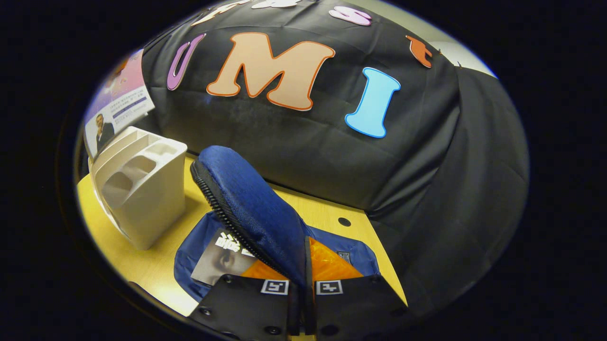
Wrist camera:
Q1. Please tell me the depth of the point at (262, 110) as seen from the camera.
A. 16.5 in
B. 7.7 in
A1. A

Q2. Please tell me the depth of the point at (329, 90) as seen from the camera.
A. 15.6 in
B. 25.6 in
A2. A

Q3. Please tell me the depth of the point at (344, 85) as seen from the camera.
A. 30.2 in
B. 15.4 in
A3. B

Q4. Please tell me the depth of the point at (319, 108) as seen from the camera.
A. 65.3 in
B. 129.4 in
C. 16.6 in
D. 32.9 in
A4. C

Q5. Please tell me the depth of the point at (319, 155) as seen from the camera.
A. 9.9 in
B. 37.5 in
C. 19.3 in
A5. C

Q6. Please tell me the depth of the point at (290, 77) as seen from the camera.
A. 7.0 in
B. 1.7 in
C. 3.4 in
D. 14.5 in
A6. D

